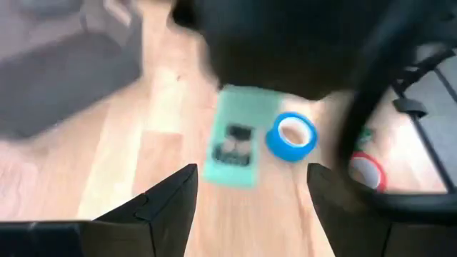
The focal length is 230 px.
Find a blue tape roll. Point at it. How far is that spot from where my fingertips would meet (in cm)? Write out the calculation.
Where the fingertips would meet: at (251, 171), depth: about 11.0 cm
Blue tape roll: at (289, 150), depth: about 28.1 cm
Forward = object depth - fingertip depth = 28.1 - 11.0 = 17.1 cm
Right of the fingertips: about 6.2 cm
Down from the fingertips: about 0.5 cm
Straight-line distance = sqrt(forward^2 + right^2 + down^2) = sqrt(17.1^2 + 6.2^2 + 0.5^2) = 18.2 cm
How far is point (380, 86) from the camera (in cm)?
6.0
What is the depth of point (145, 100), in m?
0.30
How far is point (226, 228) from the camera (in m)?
0.24
